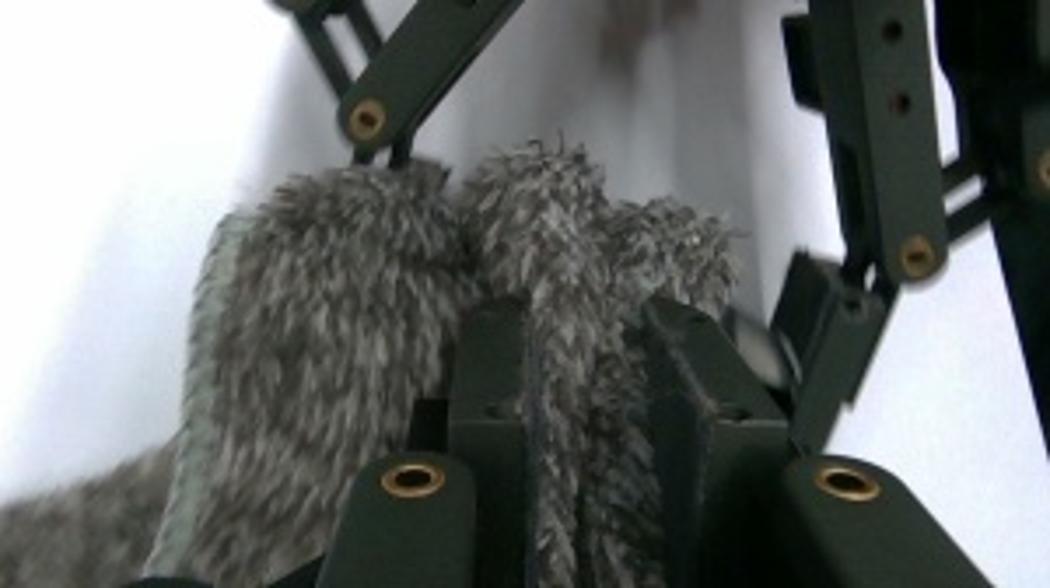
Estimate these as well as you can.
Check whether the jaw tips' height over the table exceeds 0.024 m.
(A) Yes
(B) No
(A)
